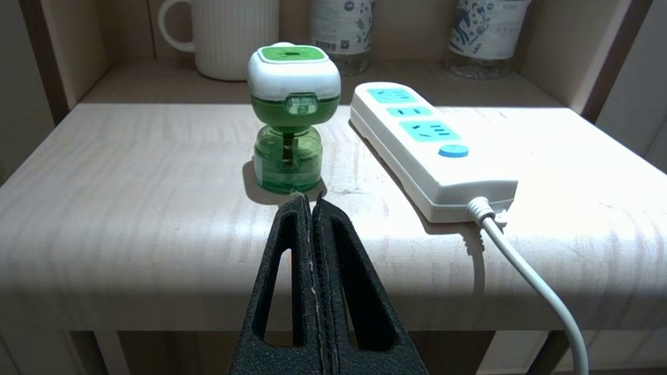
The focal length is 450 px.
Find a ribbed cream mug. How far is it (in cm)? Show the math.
Location: (236, 1)
Edge pixels: (159, 28), (278, 28)
Apparent span = 278 - 159 = 119 px
Physical span ≈ 12.3 cm
Depth = focal length × physical span / apparent span = 450 × 12.3 / 119 = 46.5 cm
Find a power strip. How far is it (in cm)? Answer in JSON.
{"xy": [450, 171], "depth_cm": 25.9}
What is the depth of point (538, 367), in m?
0.421
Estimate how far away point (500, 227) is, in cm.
26.6
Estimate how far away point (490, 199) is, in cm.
25.9
